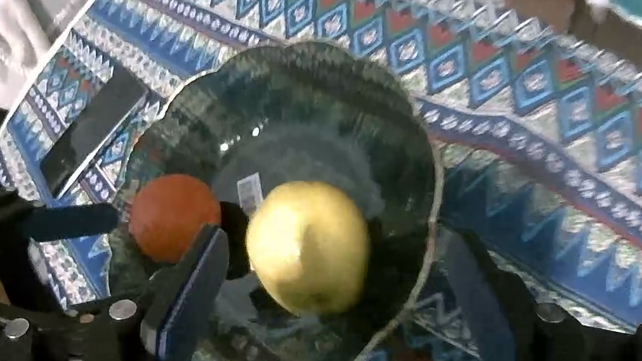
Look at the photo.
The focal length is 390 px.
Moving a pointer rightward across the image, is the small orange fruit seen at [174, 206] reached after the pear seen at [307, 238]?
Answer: No.
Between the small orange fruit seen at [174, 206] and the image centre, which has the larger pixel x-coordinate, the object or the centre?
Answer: The centre.
